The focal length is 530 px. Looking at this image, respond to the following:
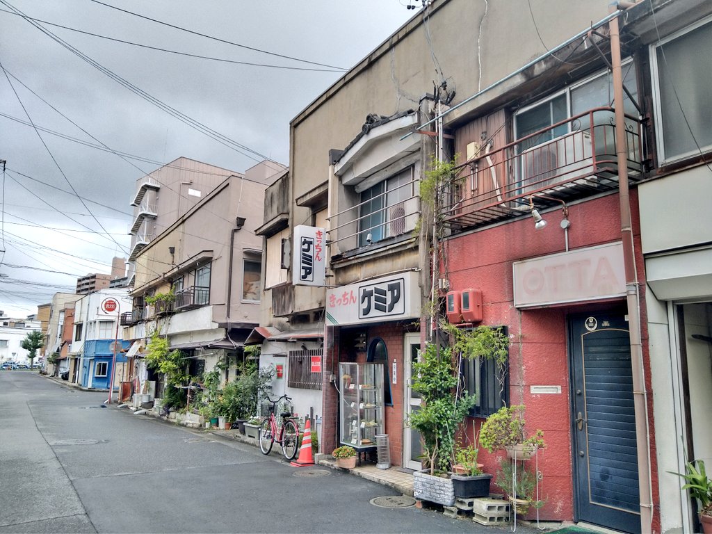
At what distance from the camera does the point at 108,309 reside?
3503cm

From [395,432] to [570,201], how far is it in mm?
5960

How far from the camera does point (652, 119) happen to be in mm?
6504

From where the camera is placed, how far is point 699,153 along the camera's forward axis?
6.02m

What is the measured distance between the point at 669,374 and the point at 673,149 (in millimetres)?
2661

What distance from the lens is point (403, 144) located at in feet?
34.3

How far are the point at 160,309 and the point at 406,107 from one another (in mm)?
20041

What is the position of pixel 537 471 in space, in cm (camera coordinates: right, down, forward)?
(248, 281, 727)

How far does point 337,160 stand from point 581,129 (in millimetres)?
6394

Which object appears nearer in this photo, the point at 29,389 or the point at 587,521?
the point at 587,521

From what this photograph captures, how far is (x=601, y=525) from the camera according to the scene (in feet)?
22.5

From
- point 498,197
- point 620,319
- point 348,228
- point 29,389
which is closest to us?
point 620,319

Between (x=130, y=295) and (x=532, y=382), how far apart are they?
108ft

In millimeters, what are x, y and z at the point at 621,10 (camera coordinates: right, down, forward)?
(3128, -3030, 6246)

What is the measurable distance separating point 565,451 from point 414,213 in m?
4.66

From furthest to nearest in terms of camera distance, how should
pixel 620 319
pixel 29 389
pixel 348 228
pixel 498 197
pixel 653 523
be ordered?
pixel 29 389, pixel 348 228, pixel 498 197, pixel 620 319, pixel 653 523

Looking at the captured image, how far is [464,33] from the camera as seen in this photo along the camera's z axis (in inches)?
372

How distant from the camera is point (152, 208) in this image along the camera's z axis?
4203cm

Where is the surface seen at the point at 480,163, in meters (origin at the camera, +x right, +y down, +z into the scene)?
(2.13, -1.77, 9.03)

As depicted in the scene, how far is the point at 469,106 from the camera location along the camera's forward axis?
9.02 meters

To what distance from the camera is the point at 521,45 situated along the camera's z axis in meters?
8.30

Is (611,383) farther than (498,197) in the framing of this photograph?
No
